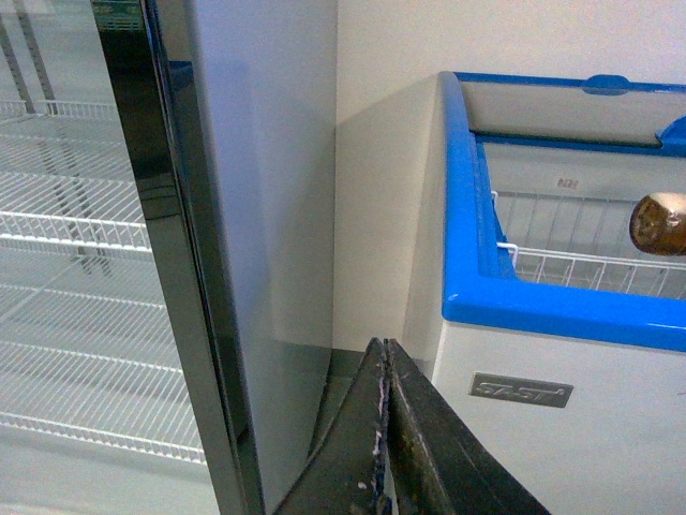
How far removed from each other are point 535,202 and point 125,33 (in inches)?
26.59

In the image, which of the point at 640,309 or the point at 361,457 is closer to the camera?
the point at 361,457

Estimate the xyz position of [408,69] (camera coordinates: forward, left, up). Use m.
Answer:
(0.723, -0.113, 0.330)

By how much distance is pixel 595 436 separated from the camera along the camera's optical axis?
32.1cm

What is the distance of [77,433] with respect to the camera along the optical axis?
0.662 m

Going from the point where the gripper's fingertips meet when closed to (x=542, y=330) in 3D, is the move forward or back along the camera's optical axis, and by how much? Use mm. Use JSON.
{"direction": "forward", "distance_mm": 171}

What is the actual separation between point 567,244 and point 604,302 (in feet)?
1.846

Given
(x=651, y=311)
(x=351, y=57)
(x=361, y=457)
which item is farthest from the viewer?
(x=351, y=57)

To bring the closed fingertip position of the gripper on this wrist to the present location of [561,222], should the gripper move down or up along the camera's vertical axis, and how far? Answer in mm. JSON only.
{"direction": "up", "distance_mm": 94}

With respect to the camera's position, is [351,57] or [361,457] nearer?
[361,457]

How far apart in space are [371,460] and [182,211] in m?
0.254

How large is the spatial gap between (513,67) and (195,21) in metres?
0.615

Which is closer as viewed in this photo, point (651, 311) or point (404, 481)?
point (404, 481)

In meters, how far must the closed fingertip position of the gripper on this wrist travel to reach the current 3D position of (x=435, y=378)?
0.226

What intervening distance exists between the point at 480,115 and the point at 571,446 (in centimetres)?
38.2

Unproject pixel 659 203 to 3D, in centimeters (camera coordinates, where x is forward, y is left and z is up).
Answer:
(43.7, -32.8, 6.2)

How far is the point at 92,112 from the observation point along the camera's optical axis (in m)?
0.742

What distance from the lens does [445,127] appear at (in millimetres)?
476

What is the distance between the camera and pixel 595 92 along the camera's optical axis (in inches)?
24.84

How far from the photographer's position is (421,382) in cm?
8.2

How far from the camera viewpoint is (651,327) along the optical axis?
26.0 cm

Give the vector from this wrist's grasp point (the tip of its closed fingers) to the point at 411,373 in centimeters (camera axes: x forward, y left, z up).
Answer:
(-1.8, -0.5, 0.0)

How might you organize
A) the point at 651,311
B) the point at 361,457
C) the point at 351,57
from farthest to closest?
1. the point at 351,57
2. the point at 651,311
3. the point at 361,457

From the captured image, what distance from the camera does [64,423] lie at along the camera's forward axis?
67.5 cm

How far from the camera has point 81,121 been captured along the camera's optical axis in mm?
754

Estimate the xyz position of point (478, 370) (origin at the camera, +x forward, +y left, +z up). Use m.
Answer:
(0.301, -0.096, -0.075)

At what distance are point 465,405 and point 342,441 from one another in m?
0.282
